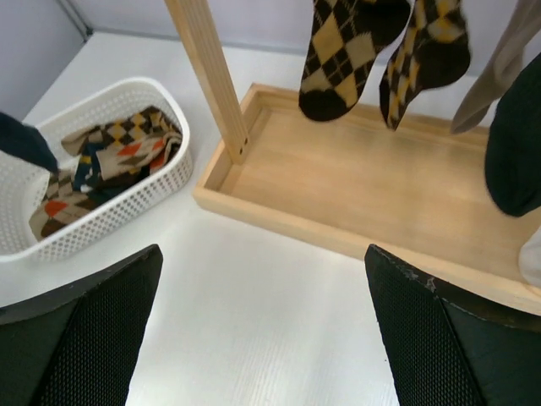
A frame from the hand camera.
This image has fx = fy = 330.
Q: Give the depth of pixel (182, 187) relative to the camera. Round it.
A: 57 cm
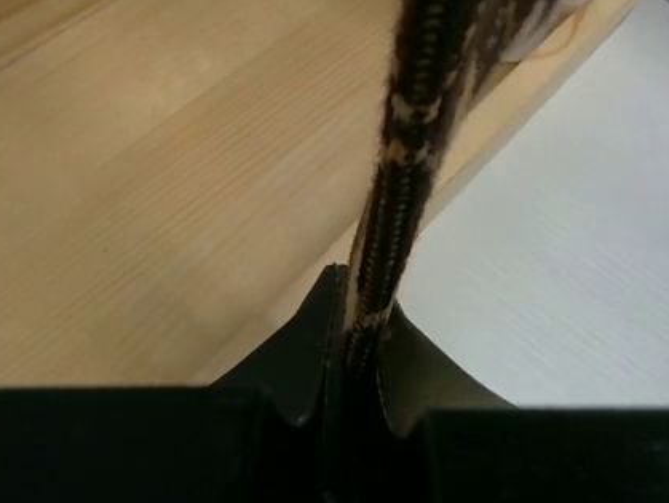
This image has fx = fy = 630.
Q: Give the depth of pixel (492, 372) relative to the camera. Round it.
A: 29 cm
